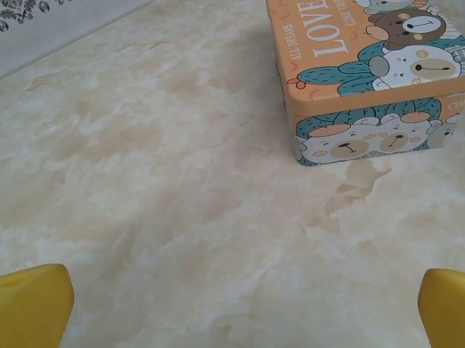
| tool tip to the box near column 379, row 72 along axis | 16.7 centimetres |
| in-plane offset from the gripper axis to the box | 9.0 centimetres to the right, then 2.1 centimetres up |
